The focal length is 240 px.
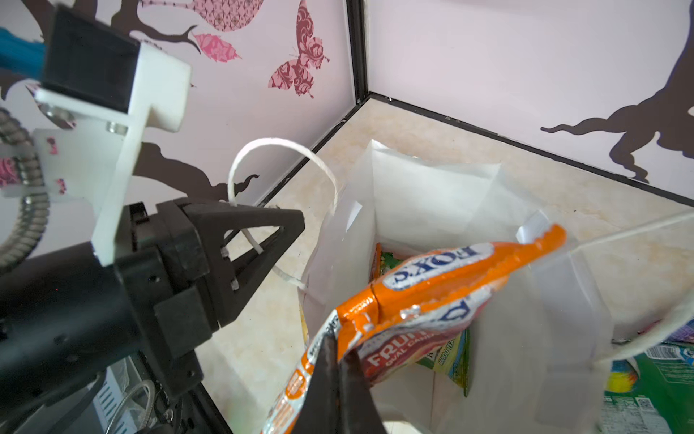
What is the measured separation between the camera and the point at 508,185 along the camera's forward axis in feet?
0.669

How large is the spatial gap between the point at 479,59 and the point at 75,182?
2.109 ft

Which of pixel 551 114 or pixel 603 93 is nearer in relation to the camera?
pixel 603 93

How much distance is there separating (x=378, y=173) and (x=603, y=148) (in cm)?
53.0

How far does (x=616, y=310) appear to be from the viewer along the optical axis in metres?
0.352

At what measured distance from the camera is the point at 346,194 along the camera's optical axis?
0.738 feet

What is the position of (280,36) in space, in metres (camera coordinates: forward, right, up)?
(0.488, -0.112, 0.318)

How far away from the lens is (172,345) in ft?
0.342

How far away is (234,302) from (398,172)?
18.3 centimetres

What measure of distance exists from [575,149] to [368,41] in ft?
1.725

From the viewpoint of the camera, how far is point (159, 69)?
0.107 metres

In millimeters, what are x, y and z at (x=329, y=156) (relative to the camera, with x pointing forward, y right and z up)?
(610, -19, 115)

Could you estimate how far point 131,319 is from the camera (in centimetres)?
11.1

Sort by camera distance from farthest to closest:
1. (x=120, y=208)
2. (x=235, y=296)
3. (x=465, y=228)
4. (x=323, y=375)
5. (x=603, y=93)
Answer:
(x=603, y=93), (x=465, y=228), (x=235, y=296), (x=120, y=208), (x=323, y=375)

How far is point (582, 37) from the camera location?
15.84 inches

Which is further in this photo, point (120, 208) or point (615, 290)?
point (615, 290)

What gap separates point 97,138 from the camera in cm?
10.2
